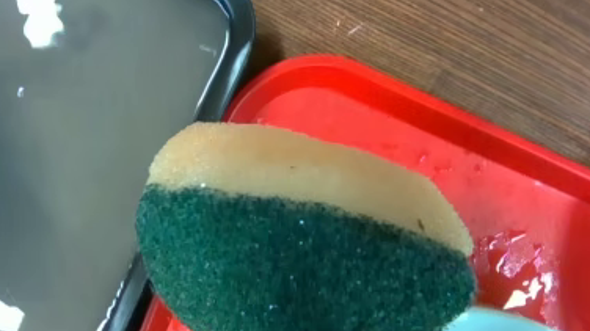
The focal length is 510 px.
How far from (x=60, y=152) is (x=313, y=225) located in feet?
0.623

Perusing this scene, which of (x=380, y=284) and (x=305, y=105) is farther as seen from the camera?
(x=305, y=105)

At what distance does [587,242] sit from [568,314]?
0.145 ft

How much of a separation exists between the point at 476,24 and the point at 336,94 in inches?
3.13

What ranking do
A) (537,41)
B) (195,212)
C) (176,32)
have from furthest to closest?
(537,41), (176,32), (195,212)

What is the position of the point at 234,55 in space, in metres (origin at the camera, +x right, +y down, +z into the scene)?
(-0.026, -0.048, 0.227)

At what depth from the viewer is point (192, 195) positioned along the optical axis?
3.22 inches

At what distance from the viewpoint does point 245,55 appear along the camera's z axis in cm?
20.7

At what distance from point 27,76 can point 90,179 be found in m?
0.052

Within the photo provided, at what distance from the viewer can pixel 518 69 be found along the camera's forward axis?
0.863ft

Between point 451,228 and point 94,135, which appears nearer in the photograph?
point 451,228

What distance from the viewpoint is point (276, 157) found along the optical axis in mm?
86

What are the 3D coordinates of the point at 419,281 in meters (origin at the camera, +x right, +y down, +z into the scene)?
(0.021, 0.019, 0.083)

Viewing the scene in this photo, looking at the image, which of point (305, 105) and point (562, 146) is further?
point (562, 146)

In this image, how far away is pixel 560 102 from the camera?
0.883 ft

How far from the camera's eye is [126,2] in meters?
0.227

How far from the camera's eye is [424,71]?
0.256 meters

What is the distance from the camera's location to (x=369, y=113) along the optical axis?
249mm

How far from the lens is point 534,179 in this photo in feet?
0.889

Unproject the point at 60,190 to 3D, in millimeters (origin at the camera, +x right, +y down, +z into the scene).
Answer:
(-109, 12, 236)

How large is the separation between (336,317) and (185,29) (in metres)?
0.183

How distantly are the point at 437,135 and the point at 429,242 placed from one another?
0.181 m

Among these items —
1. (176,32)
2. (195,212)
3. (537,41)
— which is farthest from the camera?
(537,41)
